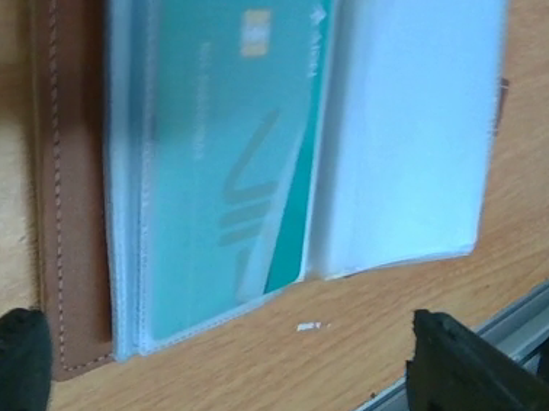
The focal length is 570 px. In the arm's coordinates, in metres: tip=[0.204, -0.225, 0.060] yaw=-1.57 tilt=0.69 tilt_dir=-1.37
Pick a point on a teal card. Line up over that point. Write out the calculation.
Teal card: at (234, 71)
Spot straight below the gripper: (109, 243)
Offset right in the picture ≈ 0.034 m
Offset up in the picture ≈ 0.036 m
Picture right, in the arm's axes = (cos(yaw), sin(yaw)) = (cos(-1.57), sin(-1.57)) = (0.001, -1.000)
Picture up, in the arm's axes = (-sin(yaw), cos(yaw)) = (1.000, 0.001)
Move = offset right × picture right + offset up × picture up = 0.034 × (0.001, -1.000) + 0.036 × (1.000, 0.001) = (0.036, -0.034) m
Target = tip + move = (0.204, -0.225) + (0.036, -0.034) = (0.240, -0.259) m
Length of the move = √(0.036² + (-0.034)²) = 0.050 m
Lined up to begin with (within 0.02 m)? 0.050 ≥ 0.02, so no
